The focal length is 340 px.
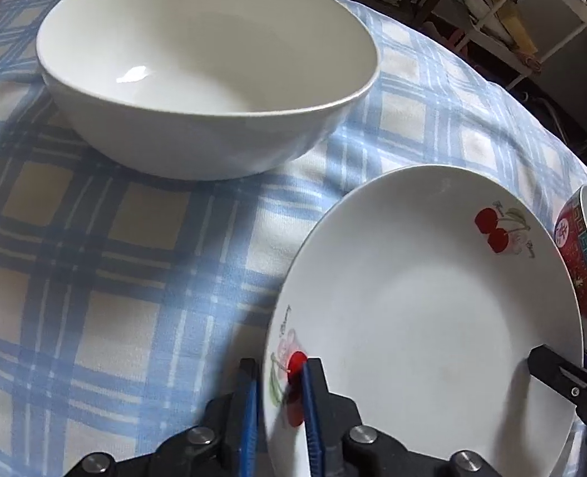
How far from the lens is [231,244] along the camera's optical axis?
136 millimetres

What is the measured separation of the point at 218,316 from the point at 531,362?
174 mm

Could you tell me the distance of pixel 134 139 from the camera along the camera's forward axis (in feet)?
0.300

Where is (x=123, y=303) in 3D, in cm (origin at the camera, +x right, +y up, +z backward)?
(-6.3, -2.3, -11.5)

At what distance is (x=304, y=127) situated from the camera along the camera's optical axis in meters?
0.099

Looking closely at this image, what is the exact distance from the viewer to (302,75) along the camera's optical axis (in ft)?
0.511

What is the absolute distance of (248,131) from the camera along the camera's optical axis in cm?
9.1

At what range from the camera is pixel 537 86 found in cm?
101.5

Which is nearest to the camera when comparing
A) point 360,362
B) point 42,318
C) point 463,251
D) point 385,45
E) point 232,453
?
point 232,453

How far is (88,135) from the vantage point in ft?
0.322

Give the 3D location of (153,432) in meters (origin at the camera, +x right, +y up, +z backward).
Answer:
(-0.051, -0.069, -0.102)

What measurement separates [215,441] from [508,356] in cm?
16.6

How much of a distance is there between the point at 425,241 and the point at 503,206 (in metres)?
0.051

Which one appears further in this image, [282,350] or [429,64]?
[429,64]

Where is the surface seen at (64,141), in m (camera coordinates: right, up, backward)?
(-0.107, 0.049, -0.132)

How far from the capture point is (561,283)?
15.3 centimetres

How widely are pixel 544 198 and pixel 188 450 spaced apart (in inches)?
11.25

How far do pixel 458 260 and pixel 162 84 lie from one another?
0.577 feet

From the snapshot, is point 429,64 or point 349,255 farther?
point 429,64

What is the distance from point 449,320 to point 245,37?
178 millimetres

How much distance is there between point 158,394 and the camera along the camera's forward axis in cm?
10.7

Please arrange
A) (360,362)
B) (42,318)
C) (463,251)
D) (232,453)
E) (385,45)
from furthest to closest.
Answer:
(385,45) > (463,251) > (360,362) > (42,318) > (232,453)

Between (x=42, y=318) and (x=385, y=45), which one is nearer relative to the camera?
(x=42, y=318)
